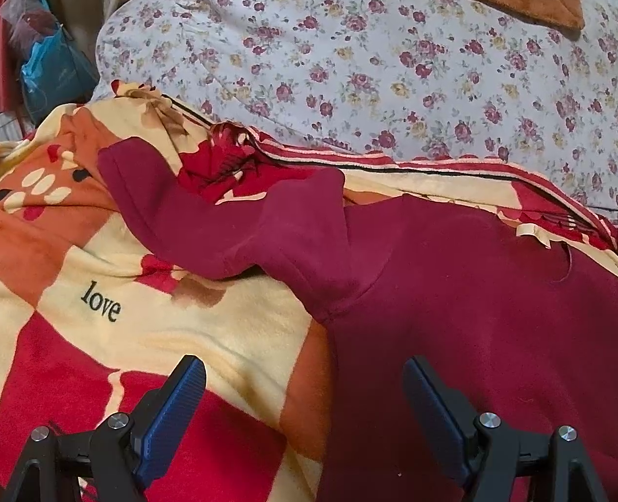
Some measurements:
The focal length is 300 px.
1. At what distance from the camera does the patterned fleece blanket at (215, 330) appear?
~19.5 centimeters
2. quick check: the spot at pixel (271, 387) or the spot at pixel (222, 74) closer to cam?
The spot at pixel (271, 387)
3. Estimate, in the real 3D scene, the distance from the patterned fleece blanket at (215, 330) to the spot at pixel (369, 103).
~35.6 centimeters
4. Is the spot at pixel (374, 240) located more distant from the camera compared to the spot at pixel (369, 103)?
No
5. From the camera, how far is the spot at pixel (55, 205)?
~24.5 centimeters
6. The spot at pixel (505, 273) is how far from the camera?
~22.9 centimeters
7. What distance is the spot at pixel (485, 109) from the camera at?
~34.2 centimeters
